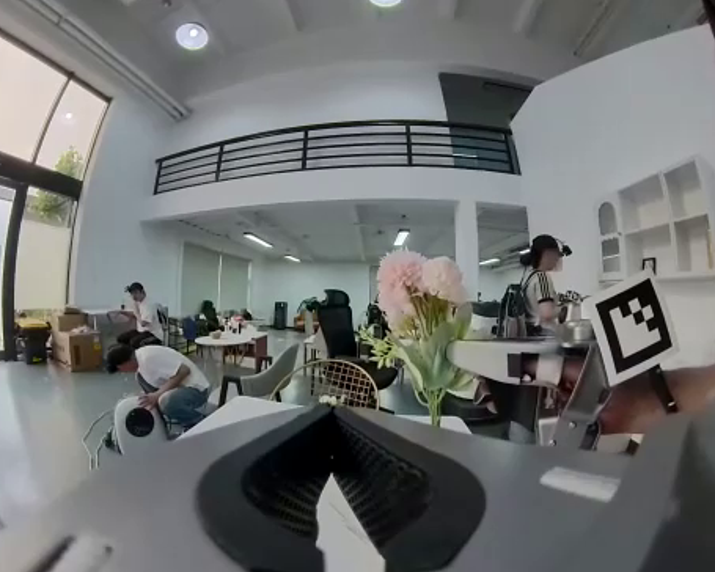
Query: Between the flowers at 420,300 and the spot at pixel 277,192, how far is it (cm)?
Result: About 337.5 centimeters.
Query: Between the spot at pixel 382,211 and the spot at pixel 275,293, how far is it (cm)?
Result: About 422.4 centimeters.
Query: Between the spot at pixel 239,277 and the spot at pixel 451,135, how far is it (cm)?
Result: About 650.2 centimeters.
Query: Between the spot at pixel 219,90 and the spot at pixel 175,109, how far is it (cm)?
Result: About 102.0 centimeters.
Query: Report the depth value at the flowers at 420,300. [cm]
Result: Somewhere near 25.9 centimeters.
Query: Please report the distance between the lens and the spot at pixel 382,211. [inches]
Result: Its depth is about 157.3 inches.
